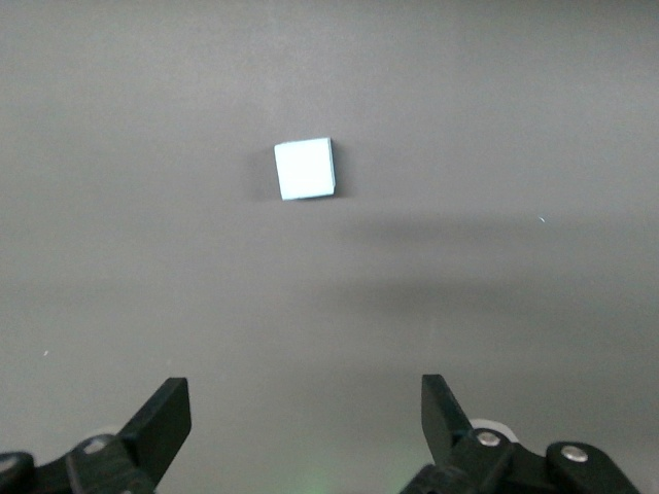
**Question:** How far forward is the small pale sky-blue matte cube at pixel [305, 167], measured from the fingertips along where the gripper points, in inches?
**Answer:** The remaining forward travel before the fingers are even with the small pale sky-blue matte cube at pixel [305, 167] is 12.4 inches.

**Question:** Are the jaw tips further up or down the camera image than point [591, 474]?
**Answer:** In the camera image, the jaw tips appear further up.

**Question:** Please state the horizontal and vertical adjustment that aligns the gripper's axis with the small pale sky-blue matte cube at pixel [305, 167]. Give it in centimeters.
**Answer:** To center the small pale sky-blue matte cube at pixel [305, 167] on the tool axis, the gripper moves 2.2 centimeters left and 13.3 centimeters up.

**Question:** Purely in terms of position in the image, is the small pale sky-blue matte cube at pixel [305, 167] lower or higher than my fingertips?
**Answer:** In the image, the small pale sky-blue matte cube at pixel [305, 167] appears higher than the fingertips.

